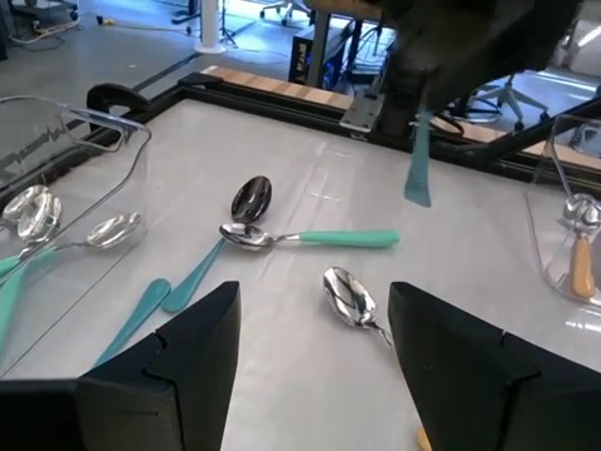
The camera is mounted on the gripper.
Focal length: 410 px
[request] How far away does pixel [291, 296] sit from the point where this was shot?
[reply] Roughly 37 cm.
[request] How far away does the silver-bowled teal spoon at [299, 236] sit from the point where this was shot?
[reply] Roughly 43 cm.
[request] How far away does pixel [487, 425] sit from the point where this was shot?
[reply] Roughly 7 cm.
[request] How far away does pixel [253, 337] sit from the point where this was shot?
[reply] Roughly 33 cm.
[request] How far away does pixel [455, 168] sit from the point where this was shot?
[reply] Roughly 61 cm.
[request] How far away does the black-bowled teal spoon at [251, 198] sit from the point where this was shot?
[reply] Roughly 44 cm.
